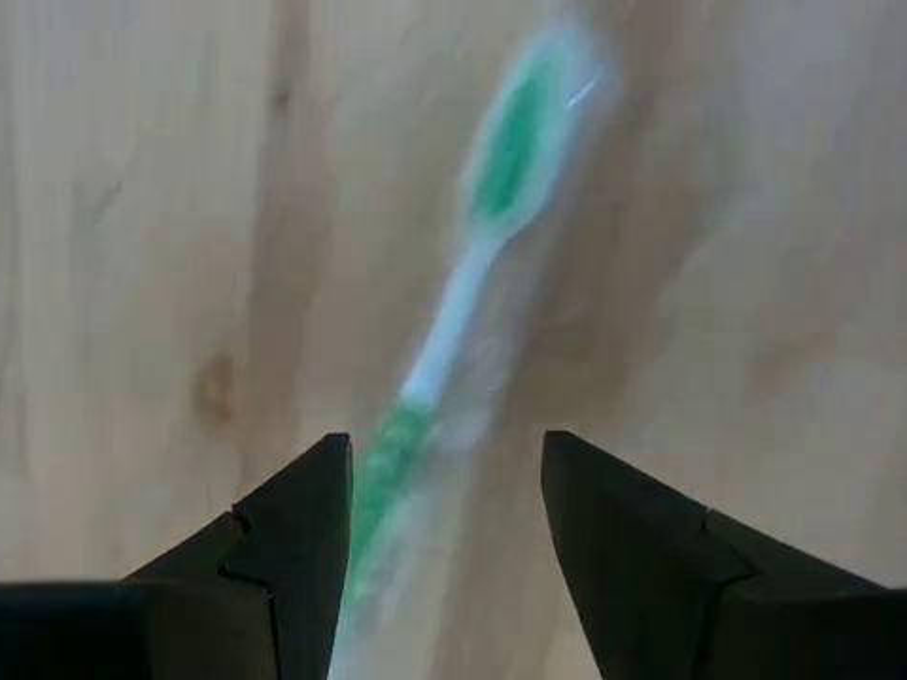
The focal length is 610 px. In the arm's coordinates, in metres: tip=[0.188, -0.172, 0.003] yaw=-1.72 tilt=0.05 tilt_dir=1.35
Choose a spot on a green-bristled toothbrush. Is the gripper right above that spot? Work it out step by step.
Green-bristled toothbrush: at (522, 140)
Where the gripper would land: (440, 410)
Offset right in the picture ≈ 0.013 m
Offset up in the picture ≈ 0.053 m
Picture right, in the arm's axes = (cos(yaw), sin(yaw)) = (cos(-1.72), sin(-1.72)) = (-0.149, -0.989)
Picture up, in the arm's axes = (-sin(yaw), cos(yaw)) = (0.989, -0.149)
Move = offset right * picture right + offset up * picture up = 0.013 * (-0.149, -0.989) + 0.053 * (0.989, -0.149) = (0.050, -0.021) m
New position = tip + move = (0.188, -0.172) + (0.050, -0.021) = (0.238, -0.193) m
Distance to move = sqrt(0.050^2 + (-0.021)^2) = 0.054 m
Lined up (within 0.02 m)? 0.054 >= 0.02, so no
